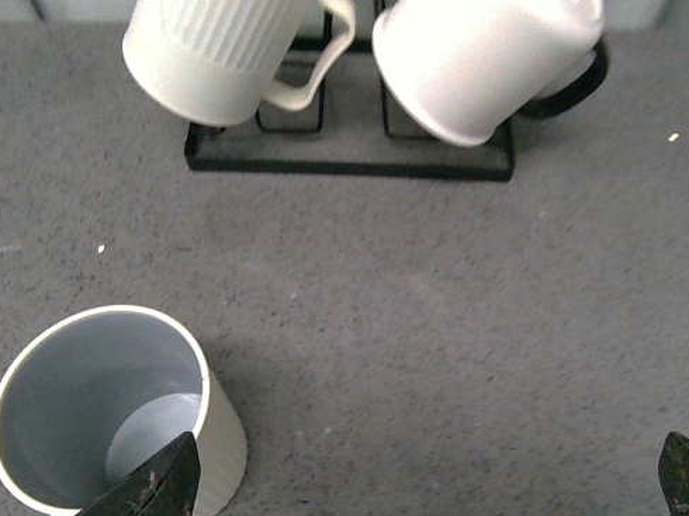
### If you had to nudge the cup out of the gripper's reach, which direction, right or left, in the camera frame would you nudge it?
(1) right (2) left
2

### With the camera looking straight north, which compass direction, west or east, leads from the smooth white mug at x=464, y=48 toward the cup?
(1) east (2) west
2

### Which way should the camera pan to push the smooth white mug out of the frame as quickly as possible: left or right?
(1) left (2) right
1

